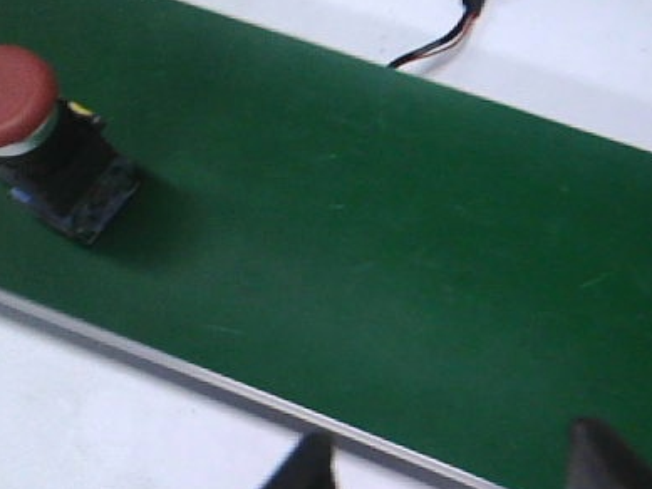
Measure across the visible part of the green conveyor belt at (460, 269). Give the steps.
Actual span: about 14.0 cm
Edges: (394, 439), (521, 115)
Apparent span = sqrt((521 - 394)^2 + (439 - 115)^2) = 348 px
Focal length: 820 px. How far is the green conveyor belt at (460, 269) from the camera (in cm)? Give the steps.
Depth = focal length * actual span / apparent span = 820 * 14.0 / 348 = 33.0 cm
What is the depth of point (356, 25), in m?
0.44
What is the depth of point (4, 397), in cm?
36.7
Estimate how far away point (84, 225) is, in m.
0.31
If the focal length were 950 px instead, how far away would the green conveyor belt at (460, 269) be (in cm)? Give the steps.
Depth = focal length * actual span / apparent span = 950 * 14.0 / 348 = 38.2 cm
